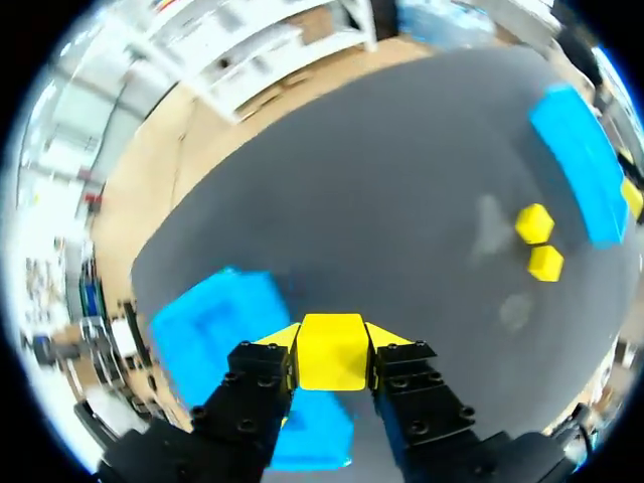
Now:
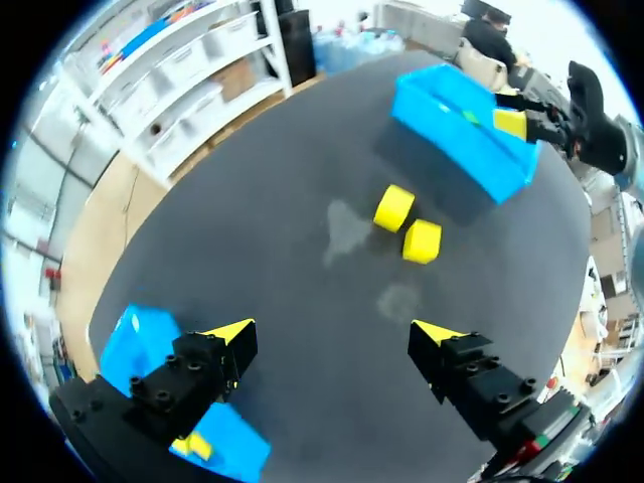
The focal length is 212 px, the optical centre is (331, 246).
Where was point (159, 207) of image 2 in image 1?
[255, 145]
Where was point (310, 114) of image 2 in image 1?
[454, 86]
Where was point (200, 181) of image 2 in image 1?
[322, 123]
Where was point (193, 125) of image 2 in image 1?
[266, 63]
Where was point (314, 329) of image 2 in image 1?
[446, 325]
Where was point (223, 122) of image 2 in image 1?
[300, 64]
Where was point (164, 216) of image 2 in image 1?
[264, 157]
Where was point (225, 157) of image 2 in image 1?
[357, 103]
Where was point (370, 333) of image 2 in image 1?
[487, 336]
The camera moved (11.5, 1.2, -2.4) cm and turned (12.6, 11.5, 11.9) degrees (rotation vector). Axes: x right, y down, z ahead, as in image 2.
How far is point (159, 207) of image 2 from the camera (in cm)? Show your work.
Same point in image 1: (255, 145)
Lens distortion: too large to triangulate
Depth by eye ~ 25.7 cm
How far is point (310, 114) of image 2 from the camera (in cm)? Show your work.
Same point in image 1: (454, 86)
Lens distortion: too large to triangulate
Depth by eye ~ 29.5 cm
